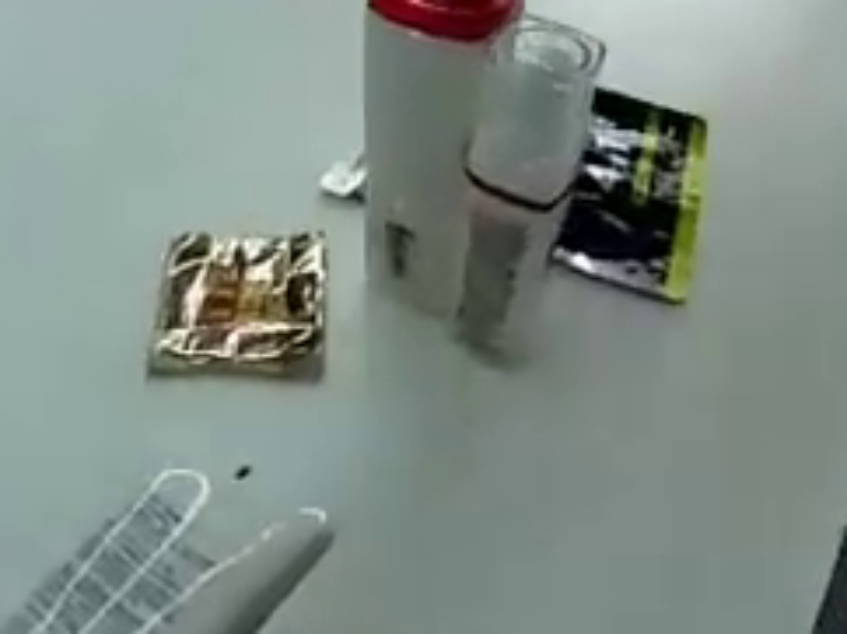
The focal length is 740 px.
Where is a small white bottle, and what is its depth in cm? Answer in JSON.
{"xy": [537, 103], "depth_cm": 18.0}
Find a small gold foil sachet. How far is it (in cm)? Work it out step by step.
Location: (239, 295)
Edge pixels: (159, 304), (323, 304)
Size in pixels = 323 − 159 = 164 px
Real size ≈ 6.3 cm
Depth = focal length × real size ÷ size in pixels = 740 × 6.3 ÷ 164 = 28.4 cm
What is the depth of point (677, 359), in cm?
26.2
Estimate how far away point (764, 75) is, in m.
0.400
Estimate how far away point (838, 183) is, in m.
0.334
